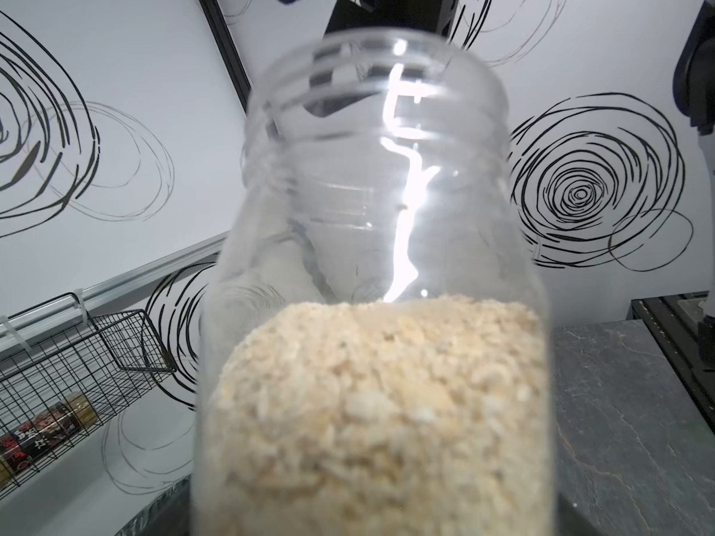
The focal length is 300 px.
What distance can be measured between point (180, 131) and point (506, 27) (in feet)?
2.15

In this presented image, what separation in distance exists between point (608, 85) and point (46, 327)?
91.9 centimetres

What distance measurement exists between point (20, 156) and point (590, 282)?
3.307ft

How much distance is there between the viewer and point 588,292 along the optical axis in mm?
644

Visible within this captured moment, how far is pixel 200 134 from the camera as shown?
66.5 cm

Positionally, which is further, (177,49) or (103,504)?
(177,49)

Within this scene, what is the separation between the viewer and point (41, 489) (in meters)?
0.40

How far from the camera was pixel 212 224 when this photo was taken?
0.65m

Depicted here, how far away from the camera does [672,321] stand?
0.53 meters

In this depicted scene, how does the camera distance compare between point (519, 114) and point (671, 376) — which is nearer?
point (671, 376)

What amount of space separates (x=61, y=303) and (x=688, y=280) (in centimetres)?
105.7

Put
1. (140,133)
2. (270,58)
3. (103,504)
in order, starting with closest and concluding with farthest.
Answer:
(103,504)
(140,133)
(270,58)

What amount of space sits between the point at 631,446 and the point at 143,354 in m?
0.73

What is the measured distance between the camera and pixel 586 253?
0.62m

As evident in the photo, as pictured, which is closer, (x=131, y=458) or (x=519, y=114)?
(x=131, y=458)

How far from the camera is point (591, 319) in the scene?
0.66 metres

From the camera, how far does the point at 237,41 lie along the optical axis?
75.9 cm

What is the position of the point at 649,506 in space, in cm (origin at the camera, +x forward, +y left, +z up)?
(32.4, -32.9, -25.0)

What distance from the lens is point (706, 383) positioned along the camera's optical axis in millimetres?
404

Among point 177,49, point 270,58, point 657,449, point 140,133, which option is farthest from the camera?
point 270,58

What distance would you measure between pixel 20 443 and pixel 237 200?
0.53 metres

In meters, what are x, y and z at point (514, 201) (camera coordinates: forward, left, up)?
(0.636, -0.338, 0.133)

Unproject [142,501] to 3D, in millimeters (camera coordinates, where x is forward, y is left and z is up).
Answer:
(467, 330, -336)
